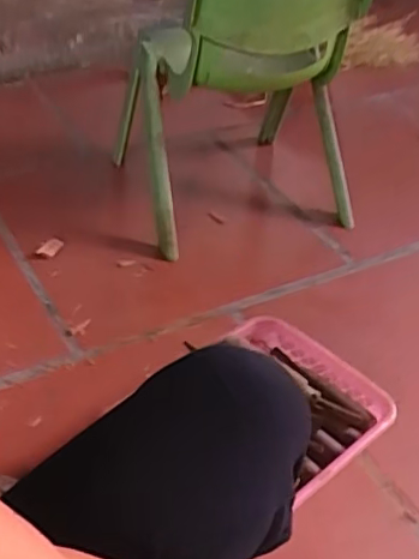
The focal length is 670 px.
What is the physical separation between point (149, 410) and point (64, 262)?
25.96 inches

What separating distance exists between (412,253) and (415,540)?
0.590m

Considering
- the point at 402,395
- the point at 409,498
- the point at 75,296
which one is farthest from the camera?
the point at 75,296

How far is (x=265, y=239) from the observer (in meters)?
1.239

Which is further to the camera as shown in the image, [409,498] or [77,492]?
[409,498]

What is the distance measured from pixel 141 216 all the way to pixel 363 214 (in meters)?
0.662

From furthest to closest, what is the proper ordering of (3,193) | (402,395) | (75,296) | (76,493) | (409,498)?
(3,193) > (75,296) > (402,395) > (409,498) > (76,493)

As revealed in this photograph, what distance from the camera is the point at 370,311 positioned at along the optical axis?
111.8cm

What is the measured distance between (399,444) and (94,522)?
55.0 centimetres

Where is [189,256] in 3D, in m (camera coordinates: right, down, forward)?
(-0.036, -0.040, 1.169)

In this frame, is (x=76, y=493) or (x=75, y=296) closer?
(x=76, y=493)

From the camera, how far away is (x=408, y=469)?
852 mm

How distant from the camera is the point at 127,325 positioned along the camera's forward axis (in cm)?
110.1

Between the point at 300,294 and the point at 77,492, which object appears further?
the point at 300,294

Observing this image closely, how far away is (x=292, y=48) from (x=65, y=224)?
461 millimetres

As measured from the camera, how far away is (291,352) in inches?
36.25

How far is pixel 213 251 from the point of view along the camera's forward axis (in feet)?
3.902

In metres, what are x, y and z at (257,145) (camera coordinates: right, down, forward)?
(0.106, -0.296, 1.535)

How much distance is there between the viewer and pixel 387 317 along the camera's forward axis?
1.116 m

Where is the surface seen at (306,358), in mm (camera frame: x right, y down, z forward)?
(131, 107, 914)

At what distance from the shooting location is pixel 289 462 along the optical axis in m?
0.435

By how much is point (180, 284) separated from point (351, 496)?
1.581 feet

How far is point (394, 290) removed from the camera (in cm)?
116.4
